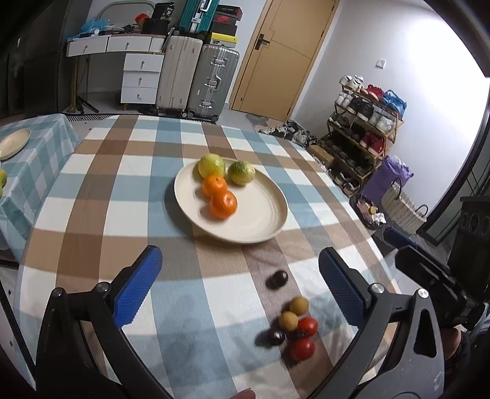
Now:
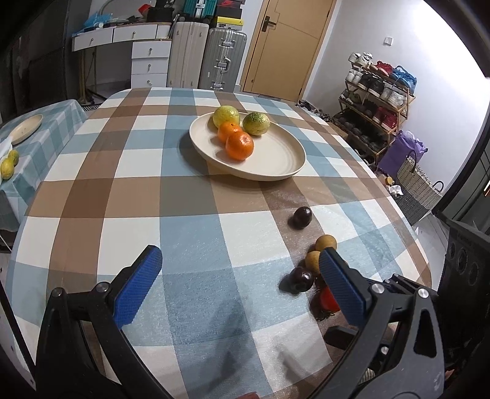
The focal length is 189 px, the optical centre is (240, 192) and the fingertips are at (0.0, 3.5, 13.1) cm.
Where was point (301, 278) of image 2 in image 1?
[274, 337]
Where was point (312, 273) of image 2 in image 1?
[284, 331]
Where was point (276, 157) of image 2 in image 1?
[259, 209]
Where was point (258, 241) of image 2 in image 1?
[238, 302]
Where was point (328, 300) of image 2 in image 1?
[297, 350]
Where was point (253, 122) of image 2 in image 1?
[238, 173]
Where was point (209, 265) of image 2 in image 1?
[195, 327]
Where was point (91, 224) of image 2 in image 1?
[87, 284]
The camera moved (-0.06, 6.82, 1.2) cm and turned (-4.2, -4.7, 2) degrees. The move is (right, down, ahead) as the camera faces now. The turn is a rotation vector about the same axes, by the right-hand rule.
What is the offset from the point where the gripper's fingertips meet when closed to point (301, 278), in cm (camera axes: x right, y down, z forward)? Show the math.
Match in image 1: (274, 337)
Lens distortion: too large to triangulate
Estimated depth ≈ 15.6 cm
Right of the camera ≈ 5.7 cm
Down from the camera ≈ 7.9 cm
From the fingertips = (right, down, depth) - fingertips = (5.7, 7.9, 15.6) - (0.0, 3.5, 13.1) = (5.7, 4.4, 2.5) cm
Between the fingers? no
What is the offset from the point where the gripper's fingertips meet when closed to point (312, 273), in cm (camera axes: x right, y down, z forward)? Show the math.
Match in image 1: (284, 331)
Lens distortion: too large to triangulate
Estimated depth ≈ 16.9 cm
Right of the camera ≈ 7.3 cm
Down from the camera ≈ 8.1 cm
From the fingertips = (right, down, depth) - fingertips = (7.3, 8.1, 16.9) - (0.0, 3.5, 13.1) = (7.3, 4.6, 3.8) cm
Between the fingers? no
